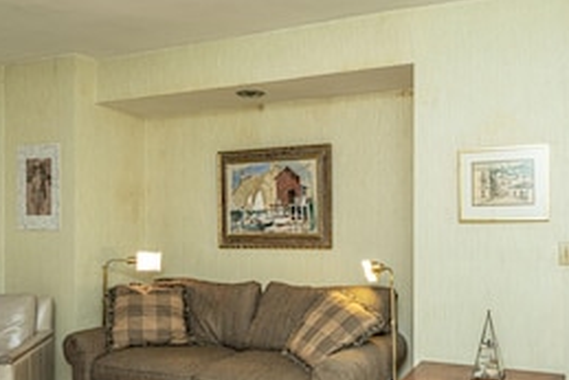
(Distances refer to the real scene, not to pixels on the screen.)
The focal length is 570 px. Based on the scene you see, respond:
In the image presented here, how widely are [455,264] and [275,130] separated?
1794mm

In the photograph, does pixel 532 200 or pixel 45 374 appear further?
pixel 45 374

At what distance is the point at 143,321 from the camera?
3.86m

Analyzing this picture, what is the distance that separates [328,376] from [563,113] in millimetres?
1818

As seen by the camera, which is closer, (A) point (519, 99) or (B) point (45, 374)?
(A) point (519, 99)

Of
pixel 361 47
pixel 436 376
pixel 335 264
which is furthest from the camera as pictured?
pixel 335 264

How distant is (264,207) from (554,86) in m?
2.20

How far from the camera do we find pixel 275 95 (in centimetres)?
407

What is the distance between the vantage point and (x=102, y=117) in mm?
4460

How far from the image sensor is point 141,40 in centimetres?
397

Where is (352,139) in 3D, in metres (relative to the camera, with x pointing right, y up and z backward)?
(0.50, 0.34, -4.01)

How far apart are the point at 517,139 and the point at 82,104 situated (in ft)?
9.84

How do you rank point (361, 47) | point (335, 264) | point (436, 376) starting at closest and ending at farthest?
point (436, 376), point (361, 47), point (335, 264)

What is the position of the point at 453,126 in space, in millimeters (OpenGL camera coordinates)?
(954, 345, -3134)

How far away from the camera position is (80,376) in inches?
145

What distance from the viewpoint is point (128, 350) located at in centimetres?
373

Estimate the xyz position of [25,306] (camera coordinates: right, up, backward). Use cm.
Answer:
(-167, -78, -389)

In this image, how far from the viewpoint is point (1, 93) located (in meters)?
4.59

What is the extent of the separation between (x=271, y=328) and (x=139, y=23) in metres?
2.06

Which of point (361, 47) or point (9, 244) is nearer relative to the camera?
point (361, 47)

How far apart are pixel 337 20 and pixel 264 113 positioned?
1089 millimetres

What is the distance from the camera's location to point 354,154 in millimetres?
3992

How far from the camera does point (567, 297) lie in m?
2.77
